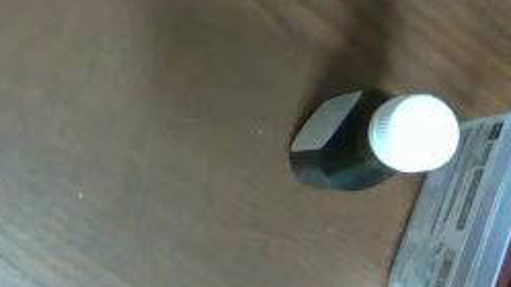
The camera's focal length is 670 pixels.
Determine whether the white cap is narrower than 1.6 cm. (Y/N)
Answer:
N
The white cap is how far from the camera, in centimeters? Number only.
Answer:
25.7
